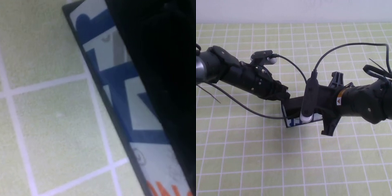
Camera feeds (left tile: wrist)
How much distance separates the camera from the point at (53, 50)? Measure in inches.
6.1 inches

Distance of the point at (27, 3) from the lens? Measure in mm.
154 millimetres

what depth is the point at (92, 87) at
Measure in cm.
16.3 centimetres

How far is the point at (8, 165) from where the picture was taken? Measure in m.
0.142 metres

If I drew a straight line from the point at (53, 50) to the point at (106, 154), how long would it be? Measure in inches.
2.4 inches

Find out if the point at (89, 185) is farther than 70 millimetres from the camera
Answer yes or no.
yes

